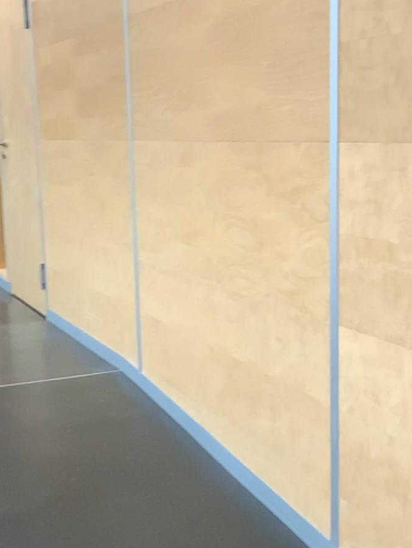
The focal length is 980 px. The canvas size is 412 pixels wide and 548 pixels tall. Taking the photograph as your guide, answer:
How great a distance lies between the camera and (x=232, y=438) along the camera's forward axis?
11.0ft

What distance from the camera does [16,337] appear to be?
4.86m

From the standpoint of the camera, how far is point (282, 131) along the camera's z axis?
2894 millimetres

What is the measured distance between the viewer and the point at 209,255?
3421 mm

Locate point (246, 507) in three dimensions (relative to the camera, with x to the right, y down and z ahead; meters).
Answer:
(0.13, 0.77, 3.20)

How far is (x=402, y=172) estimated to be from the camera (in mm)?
2371

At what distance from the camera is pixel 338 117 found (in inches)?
102

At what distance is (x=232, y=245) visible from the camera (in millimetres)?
3248

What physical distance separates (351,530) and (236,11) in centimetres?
160

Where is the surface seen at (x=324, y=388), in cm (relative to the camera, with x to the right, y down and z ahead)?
(33, 32, 272)

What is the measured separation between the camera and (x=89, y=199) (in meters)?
4.57

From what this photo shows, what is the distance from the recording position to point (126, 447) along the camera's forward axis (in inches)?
143

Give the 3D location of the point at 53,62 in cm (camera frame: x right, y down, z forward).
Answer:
(-77, -106, 488)
